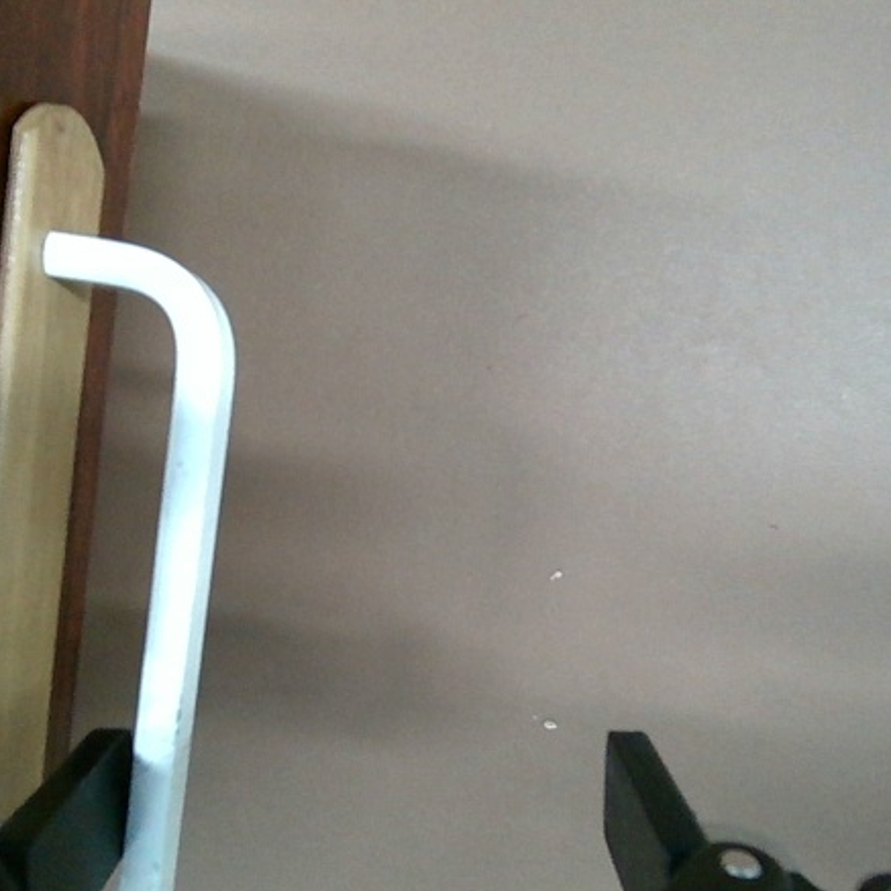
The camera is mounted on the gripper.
[request] relative position of the white U-shaped handle at (74, 255) wrt fingertips in gripper coords
Measure in centimetres.
[reply] 5.0 centimetres to the left; 10.2 centimetres up; 2.0 centimetres back.
